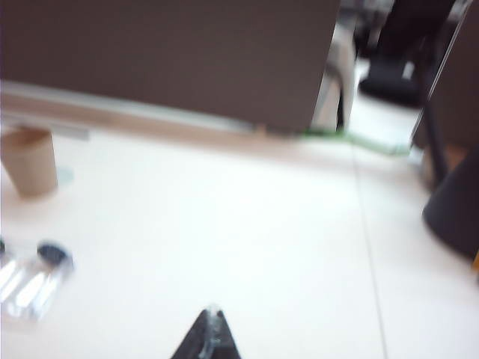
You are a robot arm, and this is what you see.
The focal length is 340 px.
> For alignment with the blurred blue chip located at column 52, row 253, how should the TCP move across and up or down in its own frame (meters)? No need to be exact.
0.22 m left / 0.20 m down
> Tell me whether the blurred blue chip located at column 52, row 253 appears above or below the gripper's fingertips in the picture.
above
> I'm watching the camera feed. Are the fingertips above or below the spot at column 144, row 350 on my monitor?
above
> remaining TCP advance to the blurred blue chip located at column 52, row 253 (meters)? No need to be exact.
0.22 m
